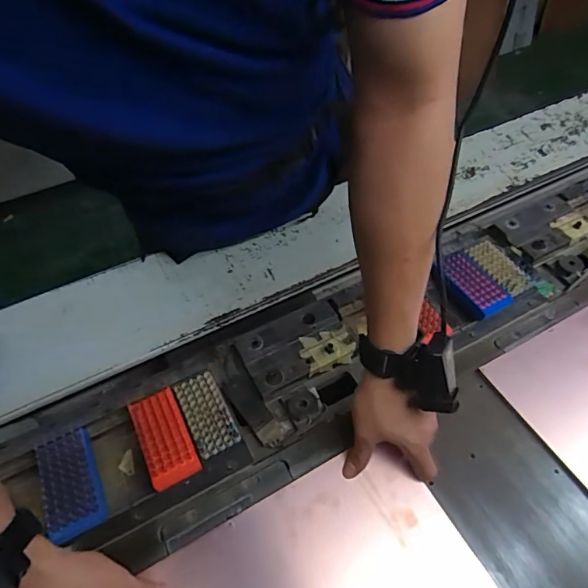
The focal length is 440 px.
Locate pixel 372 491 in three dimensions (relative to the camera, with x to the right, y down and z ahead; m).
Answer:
(0.085, 0.214, 0.481)

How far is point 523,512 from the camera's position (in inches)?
18.82

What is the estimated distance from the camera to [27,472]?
508mm

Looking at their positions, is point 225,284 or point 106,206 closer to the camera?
point 225,284

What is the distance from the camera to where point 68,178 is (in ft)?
6.161

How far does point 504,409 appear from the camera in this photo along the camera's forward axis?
21.48 inches

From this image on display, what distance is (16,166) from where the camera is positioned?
1.772m

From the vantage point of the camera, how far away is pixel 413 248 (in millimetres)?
382

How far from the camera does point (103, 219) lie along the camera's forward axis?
1.861 m

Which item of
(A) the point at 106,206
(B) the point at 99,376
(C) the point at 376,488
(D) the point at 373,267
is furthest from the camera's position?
(A) the point at 106,206

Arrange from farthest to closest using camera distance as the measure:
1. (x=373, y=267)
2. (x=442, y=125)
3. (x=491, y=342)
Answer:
(x=491, y=342) > (x=373, y=267) > (x=442, y=125)

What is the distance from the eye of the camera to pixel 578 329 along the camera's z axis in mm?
604

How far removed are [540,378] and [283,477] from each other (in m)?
0.349

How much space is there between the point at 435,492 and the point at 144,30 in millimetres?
496

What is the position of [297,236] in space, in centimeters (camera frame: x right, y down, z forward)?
(0.5, -8.8, 67.2)

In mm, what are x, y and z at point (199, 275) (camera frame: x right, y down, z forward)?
(-133, -26, 624)

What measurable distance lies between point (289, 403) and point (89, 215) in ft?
5.348

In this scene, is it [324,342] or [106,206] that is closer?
[324,342]

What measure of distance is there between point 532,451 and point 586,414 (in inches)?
3.42

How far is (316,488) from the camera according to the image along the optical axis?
48.1 cm

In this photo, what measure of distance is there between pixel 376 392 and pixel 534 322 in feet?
1.069

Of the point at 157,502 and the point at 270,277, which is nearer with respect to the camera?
the point at 157,502

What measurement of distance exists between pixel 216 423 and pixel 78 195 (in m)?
1.675
